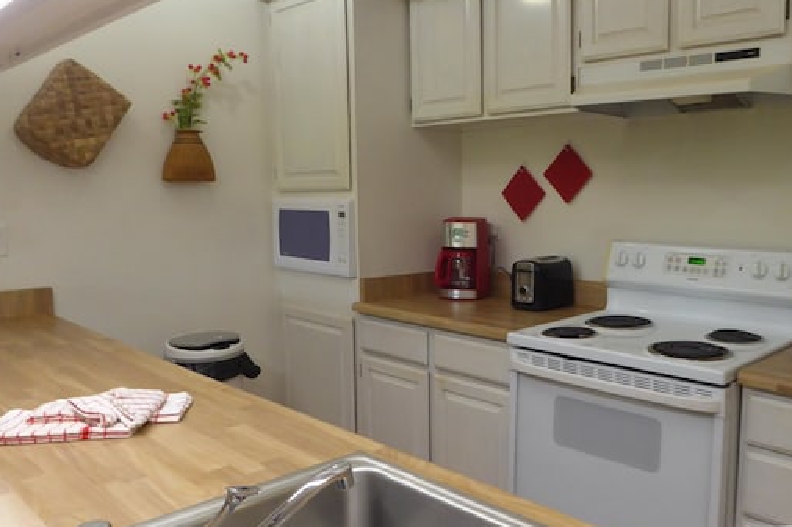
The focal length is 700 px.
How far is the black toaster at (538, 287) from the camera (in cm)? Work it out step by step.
Endpoints: (510, 283), (574, 283)
Actual size ≈ 24.9 cm
Apparent size = 574 − 510 = 64 px
Depth = focal length × actual size ÷ apparent size = 700 × 24.9 ÷ 64 = 272.3 cm
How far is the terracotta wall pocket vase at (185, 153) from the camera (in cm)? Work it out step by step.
Endpoints: (162, 170), (216, 170)
Actual size ≈ 21.7 cm
Apparent size = 216 − 162 = 54 px
Depth = focal length × actual size ÷ apparent size = 700 × 21.7 ÷ 54 = 281.3 cm
